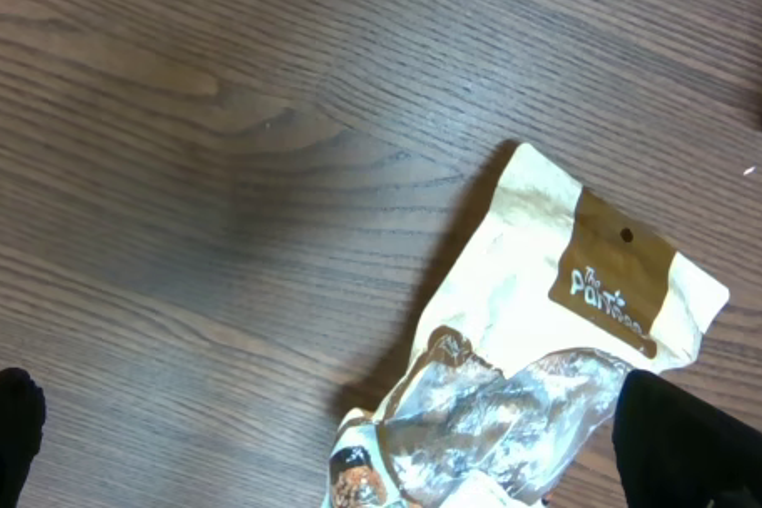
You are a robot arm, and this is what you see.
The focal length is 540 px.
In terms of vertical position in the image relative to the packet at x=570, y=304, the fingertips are further down.
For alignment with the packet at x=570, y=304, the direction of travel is right.
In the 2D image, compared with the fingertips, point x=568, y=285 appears higher.
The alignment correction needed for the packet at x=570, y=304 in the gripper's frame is 12cm to the right and 9cm down.
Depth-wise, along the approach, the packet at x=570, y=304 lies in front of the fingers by 15cm.
